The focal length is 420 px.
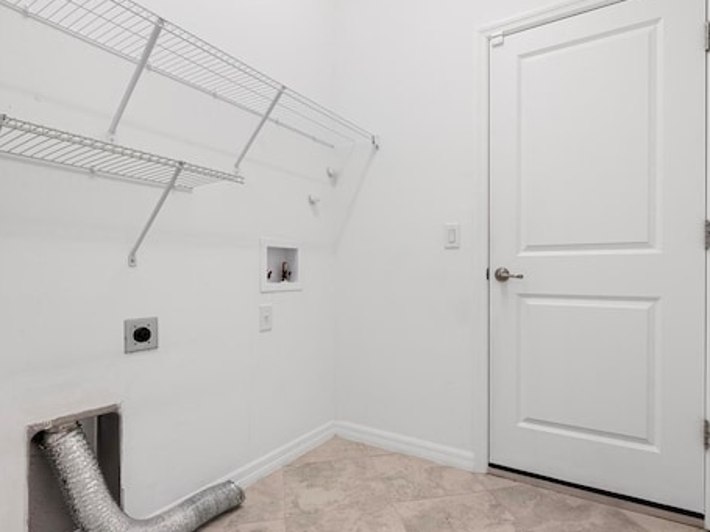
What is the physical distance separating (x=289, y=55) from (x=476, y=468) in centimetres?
214

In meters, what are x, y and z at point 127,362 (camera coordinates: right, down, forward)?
(-0.75, 0.32, 1.43)

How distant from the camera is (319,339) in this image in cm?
224

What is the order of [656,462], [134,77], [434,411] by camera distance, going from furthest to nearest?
1. [434,411]
2. [656,462]
3. [134,77]

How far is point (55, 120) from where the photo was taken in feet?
4.15

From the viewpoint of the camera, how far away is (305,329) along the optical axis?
2.15 m

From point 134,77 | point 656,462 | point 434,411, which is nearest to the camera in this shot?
point 134,77

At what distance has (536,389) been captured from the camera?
5.87ft

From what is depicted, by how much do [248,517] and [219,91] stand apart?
1643mm

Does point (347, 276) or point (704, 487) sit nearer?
point (704, 487)

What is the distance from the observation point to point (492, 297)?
1891mm

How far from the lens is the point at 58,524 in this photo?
4.31 feet

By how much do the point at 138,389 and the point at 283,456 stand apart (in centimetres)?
80

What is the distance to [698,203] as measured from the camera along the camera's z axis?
57.9 inches

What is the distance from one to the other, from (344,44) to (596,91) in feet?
4.37

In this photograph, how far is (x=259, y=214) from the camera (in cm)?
192

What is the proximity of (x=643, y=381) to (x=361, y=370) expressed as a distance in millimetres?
1278

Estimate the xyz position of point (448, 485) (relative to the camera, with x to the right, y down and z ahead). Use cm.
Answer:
(40, 93, 176)

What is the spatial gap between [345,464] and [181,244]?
4.06 ft

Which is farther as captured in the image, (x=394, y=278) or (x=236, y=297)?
(x=394, y=278)

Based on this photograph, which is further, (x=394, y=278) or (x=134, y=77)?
(x=394, y=278)

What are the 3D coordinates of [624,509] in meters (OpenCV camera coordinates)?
(1.02, 0.92, 1.54)

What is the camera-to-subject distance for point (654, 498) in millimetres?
1530
